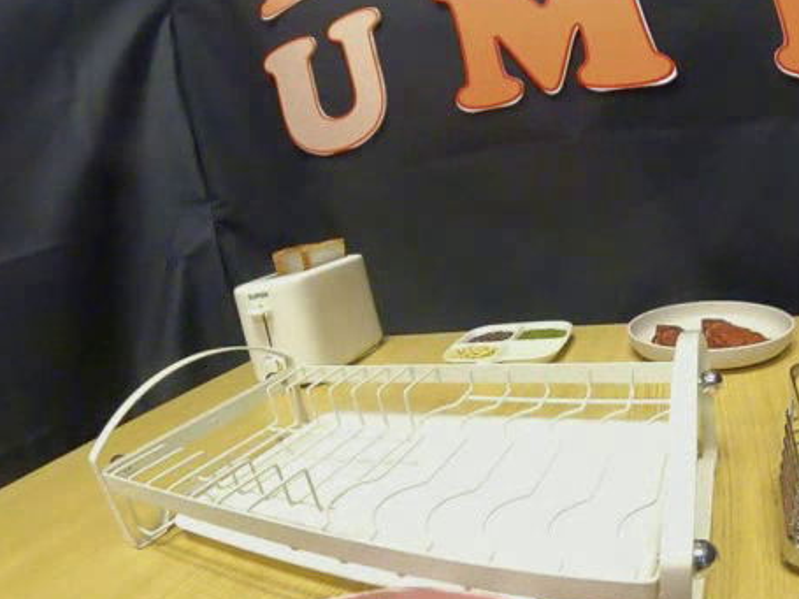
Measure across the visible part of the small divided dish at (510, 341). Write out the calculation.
True span: about 15.8 cm
Opposite edges: (449, 345), (571, 340)
Span in pixels = sqrt((571 - 449)^2 + (345 - 340)^2) = 122 px
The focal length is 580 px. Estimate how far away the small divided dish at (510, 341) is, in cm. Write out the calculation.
Depth = focal length * true span / span in pixels = 580 * 15.8 / 122 = 75.1 cm
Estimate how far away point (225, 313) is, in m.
1.15
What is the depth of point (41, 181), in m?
0.84
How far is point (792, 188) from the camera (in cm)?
64.2
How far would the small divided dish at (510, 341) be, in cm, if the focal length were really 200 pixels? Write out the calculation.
Depth = focal length * true span / span in pixels = 200 * 15.8 / 122 = 25.9 cm
